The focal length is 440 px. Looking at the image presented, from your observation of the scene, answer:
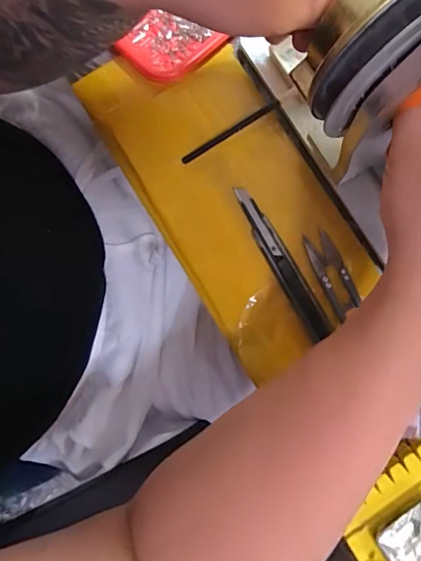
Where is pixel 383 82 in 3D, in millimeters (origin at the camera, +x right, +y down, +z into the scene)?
(76, -87, 173)

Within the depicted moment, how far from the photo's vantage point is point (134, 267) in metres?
0.42

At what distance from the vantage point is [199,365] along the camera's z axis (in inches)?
17.45

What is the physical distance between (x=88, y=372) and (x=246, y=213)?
23.4cm

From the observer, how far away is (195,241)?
348 millimetres

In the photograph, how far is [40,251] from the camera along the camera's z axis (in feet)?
1.49

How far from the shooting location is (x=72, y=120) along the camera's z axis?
43.5 centimetres

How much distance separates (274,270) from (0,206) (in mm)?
281

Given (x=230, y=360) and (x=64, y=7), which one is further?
(x=230, y=360)

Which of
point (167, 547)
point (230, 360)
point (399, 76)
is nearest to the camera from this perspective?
point (399, 76)

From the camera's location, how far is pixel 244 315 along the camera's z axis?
0.34 meters

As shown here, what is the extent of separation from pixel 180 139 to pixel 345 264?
16.5cm

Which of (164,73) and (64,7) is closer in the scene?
(64,7)

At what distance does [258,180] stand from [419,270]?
174 mm

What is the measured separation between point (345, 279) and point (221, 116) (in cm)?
16.4

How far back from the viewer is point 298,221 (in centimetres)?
33.5

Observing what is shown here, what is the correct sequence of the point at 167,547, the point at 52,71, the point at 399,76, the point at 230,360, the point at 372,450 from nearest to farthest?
the point at 399,76 → the point at 372,450 → the point at 167,547 → the point at 52,71 → the point at 230,360

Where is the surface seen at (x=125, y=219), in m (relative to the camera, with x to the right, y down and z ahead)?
(-0.080, -0.064, 0.424)

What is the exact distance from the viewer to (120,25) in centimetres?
24.4

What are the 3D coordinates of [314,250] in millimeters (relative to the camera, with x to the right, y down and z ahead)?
(81, -27, 334)

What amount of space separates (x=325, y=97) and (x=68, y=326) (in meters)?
0.35

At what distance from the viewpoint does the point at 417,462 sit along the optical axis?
0.30 m

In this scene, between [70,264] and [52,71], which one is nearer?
[52,71]
